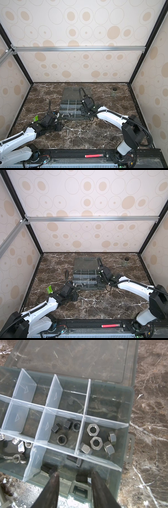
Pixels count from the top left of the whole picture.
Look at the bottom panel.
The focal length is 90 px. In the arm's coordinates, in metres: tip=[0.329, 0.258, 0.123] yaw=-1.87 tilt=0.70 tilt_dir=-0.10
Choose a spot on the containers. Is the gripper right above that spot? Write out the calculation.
Containers: pixel (129, 409)
Where the gripper would land: (82, 461)
Gap right in the picture: about 0.084 m
Gap up in the picture: about 0.084 m
Picture right, in the arm's axes = (cos(yaw), sin(yaw)) = (cos(-1.87), sin(-1.87)) = (-0.295, -0.956)
Picture up, in the arm's axes = (-sin(yaw), cos(yaw)) = (0.956, -0.295)
Move = gap right * picture right + gap up * picture up = 0.084 * (-0.295, -0.956) + 0.084 * (0.956, -0.295) = (0.056, -0.105) m
New position = tip + move = (0.329, 0.258) + (0.056, -0.105) = (0.385, 0.153) m
Distance to move = sqrt(0.056^2 + (-0.105)^2) = 0.119 m
Lined up (within 0.02 m)? 0.119 >= 0.02, so no
